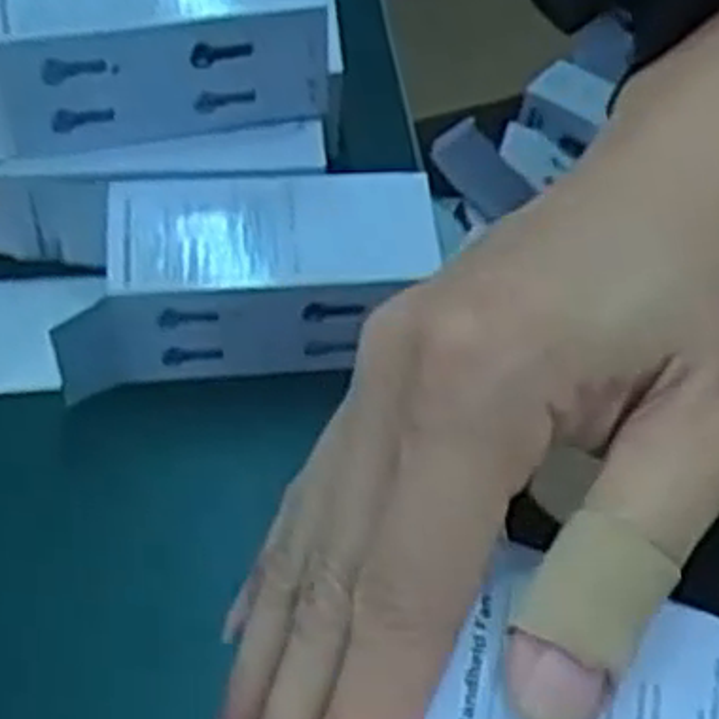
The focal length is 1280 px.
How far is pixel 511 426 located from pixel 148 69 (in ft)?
1.44

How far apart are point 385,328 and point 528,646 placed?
0.06m

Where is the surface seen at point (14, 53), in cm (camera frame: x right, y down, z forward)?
(-15.7, -13.9, 58.9)

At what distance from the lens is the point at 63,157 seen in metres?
0.63

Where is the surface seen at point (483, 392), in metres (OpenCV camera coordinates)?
(0.020, 0.005, 0.211)

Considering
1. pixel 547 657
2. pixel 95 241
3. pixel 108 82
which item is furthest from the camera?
pixel 95 241

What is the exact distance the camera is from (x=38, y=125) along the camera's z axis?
62.3 centimetres

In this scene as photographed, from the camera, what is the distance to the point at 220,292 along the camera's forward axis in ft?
1.97

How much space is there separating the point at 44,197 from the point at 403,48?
0.72 meters

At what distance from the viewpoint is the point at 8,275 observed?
0.68 meters

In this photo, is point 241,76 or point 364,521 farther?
point 241,76

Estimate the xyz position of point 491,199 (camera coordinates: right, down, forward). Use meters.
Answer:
(0.123, -0.149, 1.193)

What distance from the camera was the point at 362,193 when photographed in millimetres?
639

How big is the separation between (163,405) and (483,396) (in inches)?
17.67

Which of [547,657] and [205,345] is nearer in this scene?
[547,657]

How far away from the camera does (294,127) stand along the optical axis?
2.143 feet

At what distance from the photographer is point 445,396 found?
21.2 cm

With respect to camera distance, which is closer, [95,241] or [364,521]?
[364,521]

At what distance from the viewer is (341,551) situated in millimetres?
228

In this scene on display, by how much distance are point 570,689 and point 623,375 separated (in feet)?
0.17

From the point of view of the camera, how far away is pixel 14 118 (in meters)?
0.62

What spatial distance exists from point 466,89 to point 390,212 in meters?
0.71

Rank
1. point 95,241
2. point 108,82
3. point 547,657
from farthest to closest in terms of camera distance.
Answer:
point 95,241, point 108,82, point 547,657
